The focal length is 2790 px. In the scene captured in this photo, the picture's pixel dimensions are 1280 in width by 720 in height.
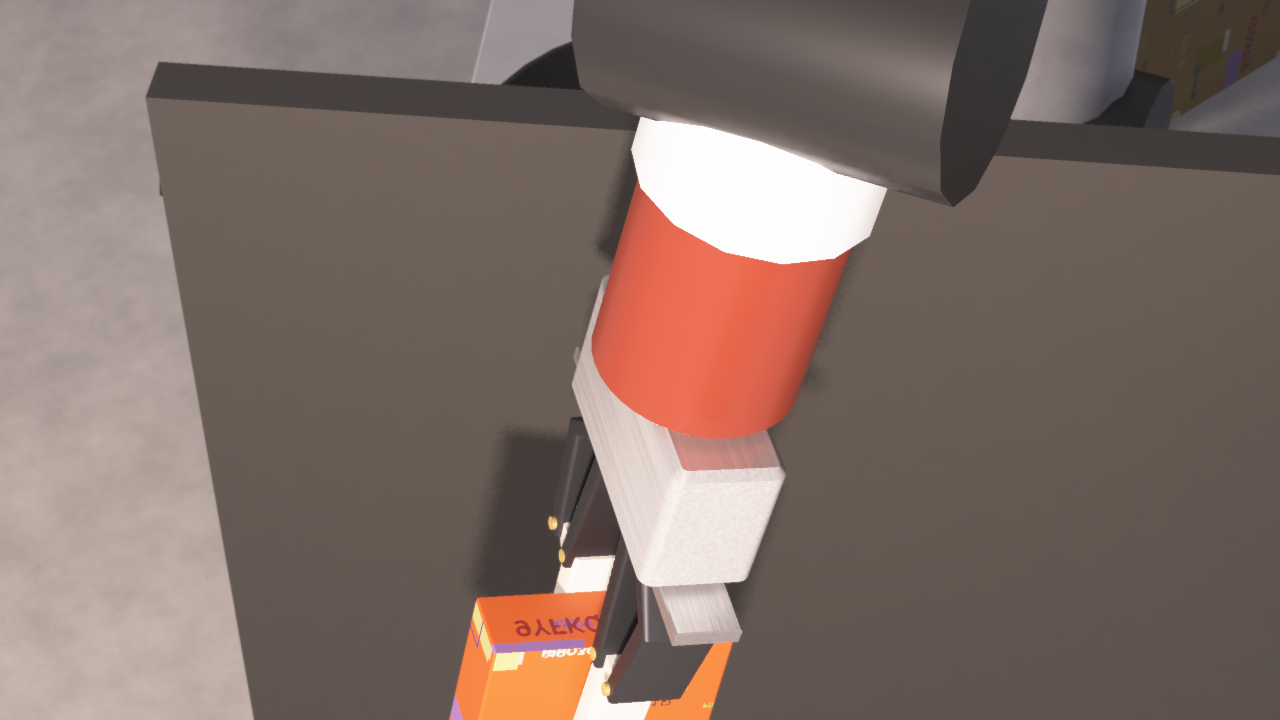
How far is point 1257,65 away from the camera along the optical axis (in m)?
1.68

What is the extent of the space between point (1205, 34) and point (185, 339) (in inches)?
43.40

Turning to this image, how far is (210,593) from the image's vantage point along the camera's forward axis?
7.305 ft

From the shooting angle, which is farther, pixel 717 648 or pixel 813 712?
pixel 813 712

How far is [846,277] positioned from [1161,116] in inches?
18.47

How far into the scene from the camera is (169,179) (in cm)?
101.8

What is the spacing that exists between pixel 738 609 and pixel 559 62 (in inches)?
21.80

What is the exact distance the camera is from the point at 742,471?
83.4 cm

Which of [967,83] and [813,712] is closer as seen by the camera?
[967,83]

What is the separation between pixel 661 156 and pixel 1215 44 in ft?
3.01

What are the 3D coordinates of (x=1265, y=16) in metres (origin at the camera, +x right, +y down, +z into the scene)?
(0.369, -0.203, 1.648)

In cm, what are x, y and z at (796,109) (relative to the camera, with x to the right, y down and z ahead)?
(4.1, -6.6, 73.0)

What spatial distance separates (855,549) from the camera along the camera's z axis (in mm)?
1120

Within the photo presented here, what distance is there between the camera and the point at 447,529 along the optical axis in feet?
3.74

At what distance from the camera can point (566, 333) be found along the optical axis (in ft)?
3.45

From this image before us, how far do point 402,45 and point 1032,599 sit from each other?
5.498 feet

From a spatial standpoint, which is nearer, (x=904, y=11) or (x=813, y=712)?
(x=904, y=11)

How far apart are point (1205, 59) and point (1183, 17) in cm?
5.3

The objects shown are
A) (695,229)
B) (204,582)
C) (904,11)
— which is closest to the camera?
(904,11)

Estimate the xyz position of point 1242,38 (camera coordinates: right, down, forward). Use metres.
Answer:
(0.355, -0.189, 1.644)

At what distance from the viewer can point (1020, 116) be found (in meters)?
1.40

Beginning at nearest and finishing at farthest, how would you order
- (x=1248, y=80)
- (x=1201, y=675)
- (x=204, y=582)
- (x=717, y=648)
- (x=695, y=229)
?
(x=695, y=229)
(x=717, y=648)
(x=1201, y=675)
(x=1248, y=80)
(x=204, y=582)

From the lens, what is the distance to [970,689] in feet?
3.86
